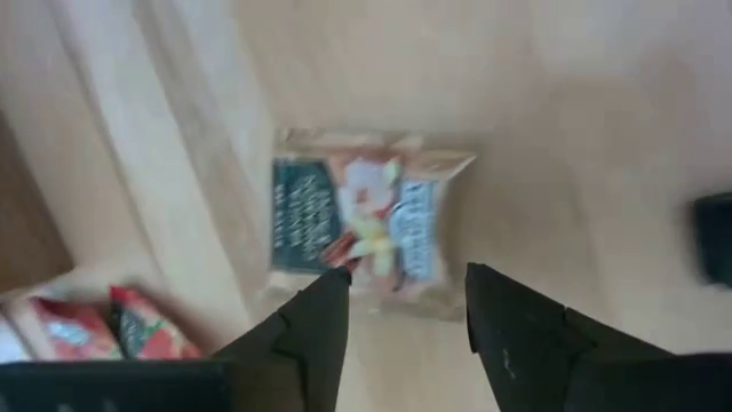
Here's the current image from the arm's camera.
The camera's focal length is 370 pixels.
In the wrist camera view, aligning the jaws with the sachet seen at (368, 218) takes a move of one centimetre to the left and one centimetre up.
The depth at the sachet seen at (368, 218) is twelve centimetres.
